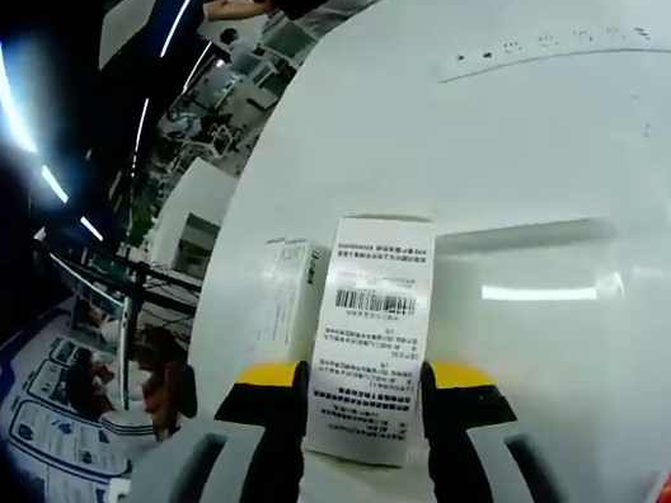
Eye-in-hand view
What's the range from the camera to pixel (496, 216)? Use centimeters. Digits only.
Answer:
12.1
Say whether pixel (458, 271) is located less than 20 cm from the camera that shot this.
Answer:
Yes.
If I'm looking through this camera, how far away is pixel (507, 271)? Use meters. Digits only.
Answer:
0.108
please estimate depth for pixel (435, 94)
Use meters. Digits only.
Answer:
0.184
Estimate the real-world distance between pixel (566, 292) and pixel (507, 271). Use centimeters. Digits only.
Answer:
3.2
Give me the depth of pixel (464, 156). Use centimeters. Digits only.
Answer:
14.6
